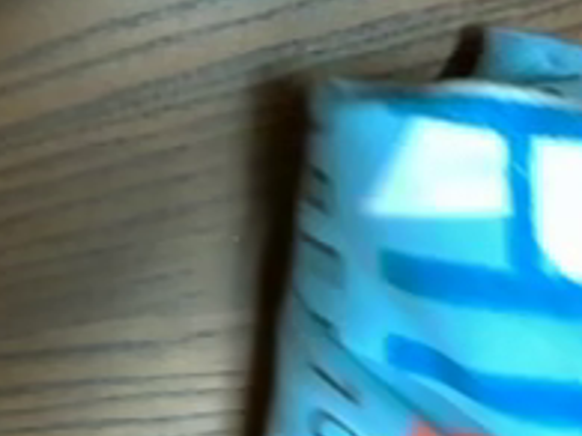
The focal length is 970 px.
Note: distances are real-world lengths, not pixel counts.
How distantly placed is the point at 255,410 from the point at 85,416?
0.151ft

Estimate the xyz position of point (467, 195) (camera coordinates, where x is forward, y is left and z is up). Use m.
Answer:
(0.199, -0.035, 0.005)

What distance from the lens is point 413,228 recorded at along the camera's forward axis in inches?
7.85

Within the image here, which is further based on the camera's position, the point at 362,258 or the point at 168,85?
the point at 168,85

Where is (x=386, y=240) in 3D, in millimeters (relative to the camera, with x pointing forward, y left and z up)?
(200, -19, -4)

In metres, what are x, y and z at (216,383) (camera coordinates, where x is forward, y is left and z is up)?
(0.267, 0.021, -0.044)

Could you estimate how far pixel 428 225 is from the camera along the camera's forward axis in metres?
0.199

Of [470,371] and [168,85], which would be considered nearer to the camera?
[470,371]

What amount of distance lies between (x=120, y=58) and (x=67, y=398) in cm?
9.2

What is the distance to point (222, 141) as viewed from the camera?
0.246 metres

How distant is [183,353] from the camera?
0.262 meters

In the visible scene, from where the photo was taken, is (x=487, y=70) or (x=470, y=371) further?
(x=487, y=70)

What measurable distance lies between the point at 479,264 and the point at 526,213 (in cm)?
1.4

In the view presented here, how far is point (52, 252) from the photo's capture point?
246 mm

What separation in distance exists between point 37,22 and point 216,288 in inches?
3.27

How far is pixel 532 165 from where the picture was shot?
20.1 centimetres

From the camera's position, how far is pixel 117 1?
23.0 centimetres

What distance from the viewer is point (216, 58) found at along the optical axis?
9.43 inches

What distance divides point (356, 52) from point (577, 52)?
5.8 centimetres

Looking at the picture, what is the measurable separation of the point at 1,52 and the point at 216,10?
5.4 centimetres

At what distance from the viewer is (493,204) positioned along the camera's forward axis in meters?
0.200
